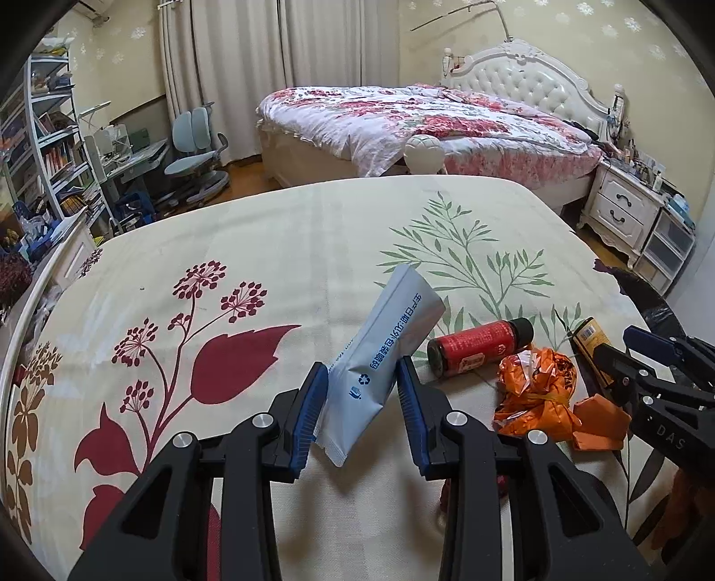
Q: Tell me the depth offset from the surface at (x=269, y=313) to the surface at (x=363, y=189). Measure in mm. A rough figure will do.
A: 138 mm.
Q: How long would a straight line from the surface at (x=496, y=206) to the surface at (x=538, y=127) be, in mm? A rough figure will do.
A: 1347 mm.
Q: Depth estimate for the surface at (x=194, y=138), please. Measure in mm. A rough figure will do.
A: 1696 mm.
Q: How far is it from the surface at (x=194, y=138) over to the surface at (x=205, y=197), in mm? A rough figure will do.
A: 581 mm.
Q: Tell me the distance from the viewpoint to the surface at (x=164, y=183). Measure in mm. A rough figure will do.
A: 1954 mm.
